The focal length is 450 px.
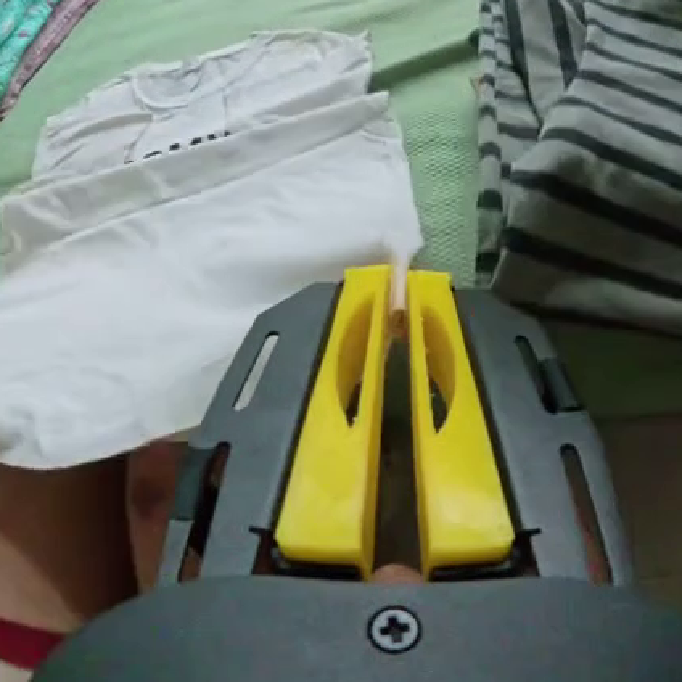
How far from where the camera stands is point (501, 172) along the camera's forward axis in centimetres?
21.6

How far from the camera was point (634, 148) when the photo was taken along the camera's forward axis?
0.205 m

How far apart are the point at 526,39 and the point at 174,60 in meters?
0.555

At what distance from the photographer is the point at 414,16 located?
520mm

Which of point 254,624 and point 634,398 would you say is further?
point 634,398

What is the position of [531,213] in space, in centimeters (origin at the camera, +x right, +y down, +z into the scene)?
(9.2, -6.1, 19.9)

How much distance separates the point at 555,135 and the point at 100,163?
21.22 inches

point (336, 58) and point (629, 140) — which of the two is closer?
point (629, 140)

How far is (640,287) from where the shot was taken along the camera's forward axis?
22.2cm

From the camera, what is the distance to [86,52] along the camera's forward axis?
693 millimetres

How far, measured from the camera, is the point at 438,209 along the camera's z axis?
1.277 ft

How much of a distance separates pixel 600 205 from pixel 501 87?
0.335ft

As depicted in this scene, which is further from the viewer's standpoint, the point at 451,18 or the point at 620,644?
the point at 451,18

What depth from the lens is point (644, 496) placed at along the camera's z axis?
0.647 m

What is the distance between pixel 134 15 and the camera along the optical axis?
716 millimetres

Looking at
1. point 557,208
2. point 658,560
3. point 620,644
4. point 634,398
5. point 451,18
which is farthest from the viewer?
point 658,560

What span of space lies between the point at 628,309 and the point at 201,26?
0.744m

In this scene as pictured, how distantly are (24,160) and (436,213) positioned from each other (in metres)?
0.628

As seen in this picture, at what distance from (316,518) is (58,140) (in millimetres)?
698

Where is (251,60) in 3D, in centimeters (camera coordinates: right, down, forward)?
(-13.4, -37.5, 53.8)

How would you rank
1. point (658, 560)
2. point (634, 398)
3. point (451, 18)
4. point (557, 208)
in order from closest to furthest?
point (557, 208)
point (634, 398)
point (451, 18)
point (658, 560)

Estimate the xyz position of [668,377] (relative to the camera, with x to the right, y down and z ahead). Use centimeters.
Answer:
(27.2, 3.8, 31.4)

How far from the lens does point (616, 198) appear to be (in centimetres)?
20.7
